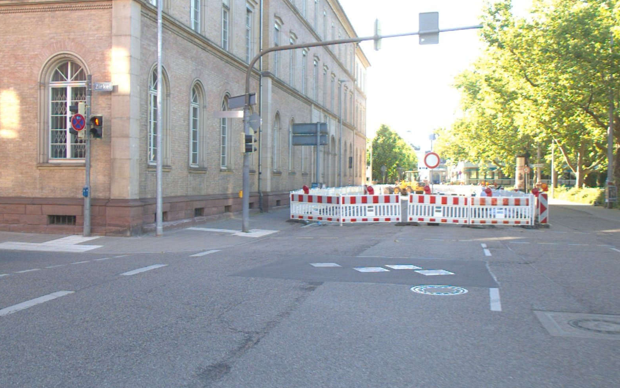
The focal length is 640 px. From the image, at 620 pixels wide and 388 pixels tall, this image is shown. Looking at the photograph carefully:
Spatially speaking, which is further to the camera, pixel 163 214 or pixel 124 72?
pixel 163 214

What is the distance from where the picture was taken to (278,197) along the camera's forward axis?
30.4 meters

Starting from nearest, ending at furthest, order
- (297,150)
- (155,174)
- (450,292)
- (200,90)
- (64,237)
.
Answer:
(450,292), (64,237), (155,174), (200,90), (297,150)

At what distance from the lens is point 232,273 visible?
10.1 m

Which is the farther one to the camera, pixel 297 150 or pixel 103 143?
pixel 297 150

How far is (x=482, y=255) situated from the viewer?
13.0 meters

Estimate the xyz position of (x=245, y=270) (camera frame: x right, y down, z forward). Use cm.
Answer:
(-106, 119, 1038)

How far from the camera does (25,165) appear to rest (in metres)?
16.9

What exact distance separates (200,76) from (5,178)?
6992 mm

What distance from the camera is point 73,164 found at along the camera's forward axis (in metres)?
16.6

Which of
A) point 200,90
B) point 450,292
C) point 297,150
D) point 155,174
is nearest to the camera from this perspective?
point 450,292

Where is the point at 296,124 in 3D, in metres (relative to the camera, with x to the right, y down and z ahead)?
(-0.70, -3.37, 32.24)

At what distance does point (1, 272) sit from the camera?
32.9ft

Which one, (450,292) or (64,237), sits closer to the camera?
(450,292)

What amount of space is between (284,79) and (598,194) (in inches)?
910

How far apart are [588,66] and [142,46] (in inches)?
1005

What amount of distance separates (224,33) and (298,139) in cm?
907

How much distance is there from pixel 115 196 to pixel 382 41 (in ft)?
28.8

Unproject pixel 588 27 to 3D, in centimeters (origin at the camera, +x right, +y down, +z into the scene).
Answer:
(1463, -833, 3367)

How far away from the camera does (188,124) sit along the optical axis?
66.2ft

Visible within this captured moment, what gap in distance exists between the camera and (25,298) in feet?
25.9

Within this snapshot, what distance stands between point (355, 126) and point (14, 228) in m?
48.1

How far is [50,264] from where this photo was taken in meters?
11.3
